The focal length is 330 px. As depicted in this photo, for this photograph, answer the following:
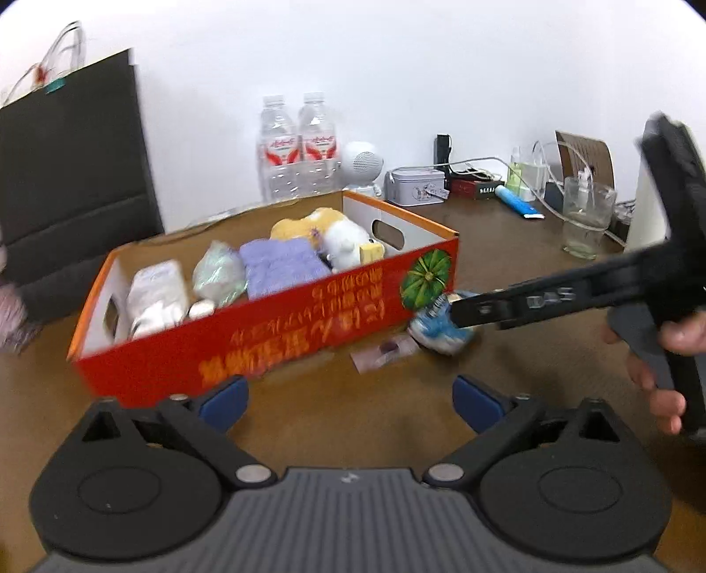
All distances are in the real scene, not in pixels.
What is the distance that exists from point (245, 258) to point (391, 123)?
447 mm

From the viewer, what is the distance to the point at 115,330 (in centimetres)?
25.1

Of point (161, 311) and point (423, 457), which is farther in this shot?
point (161, 311)

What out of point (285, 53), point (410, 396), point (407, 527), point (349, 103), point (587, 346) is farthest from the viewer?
point (349, 103)

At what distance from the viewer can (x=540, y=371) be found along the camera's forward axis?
8.89 inches

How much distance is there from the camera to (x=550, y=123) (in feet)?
2.636

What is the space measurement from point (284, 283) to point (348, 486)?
289 millimetres

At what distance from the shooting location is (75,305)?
33.9cm

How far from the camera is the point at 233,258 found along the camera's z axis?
1.031 ft

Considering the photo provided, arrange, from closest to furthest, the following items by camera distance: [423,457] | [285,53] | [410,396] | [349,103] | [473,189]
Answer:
[423,457], [410,396], [285,53], [349,103], [473,189]

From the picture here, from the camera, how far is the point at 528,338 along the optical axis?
10.32 inches

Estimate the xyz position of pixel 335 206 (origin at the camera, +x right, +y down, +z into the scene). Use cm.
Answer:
(-2.6, -12.6, 44.9)

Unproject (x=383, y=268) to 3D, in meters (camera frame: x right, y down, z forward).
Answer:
(0.022, -0.022, 0.249)

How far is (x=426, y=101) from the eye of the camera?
597mm

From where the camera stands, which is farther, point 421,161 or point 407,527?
point 421,161

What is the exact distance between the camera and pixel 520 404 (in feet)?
0.295

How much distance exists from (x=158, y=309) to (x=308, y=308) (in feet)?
0.522

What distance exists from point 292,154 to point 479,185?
1.306 ft

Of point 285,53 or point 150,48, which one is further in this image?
point 285,53

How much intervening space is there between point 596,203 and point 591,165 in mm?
626

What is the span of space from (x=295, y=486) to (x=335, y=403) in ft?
0.549

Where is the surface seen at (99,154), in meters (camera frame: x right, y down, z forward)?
(-0.317, -0.178, 0.290)

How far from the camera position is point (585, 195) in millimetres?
366
